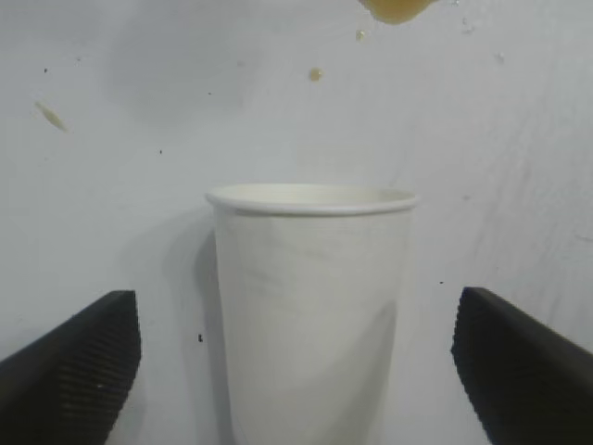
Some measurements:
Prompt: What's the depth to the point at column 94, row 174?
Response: 19.0 centimetres

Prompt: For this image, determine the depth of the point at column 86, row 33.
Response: 19.1 centimetres

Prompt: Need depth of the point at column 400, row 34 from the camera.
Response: 18.1 centimetres

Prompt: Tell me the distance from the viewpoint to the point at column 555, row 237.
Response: 17.4 centimetres

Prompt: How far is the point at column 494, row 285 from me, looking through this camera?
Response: 17.5 centimetres

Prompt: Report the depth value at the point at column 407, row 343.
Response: 17.7 centimetres

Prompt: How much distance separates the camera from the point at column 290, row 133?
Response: 18.3 centimetres

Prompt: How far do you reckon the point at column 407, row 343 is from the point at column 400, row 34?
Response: 11.6 centimetres

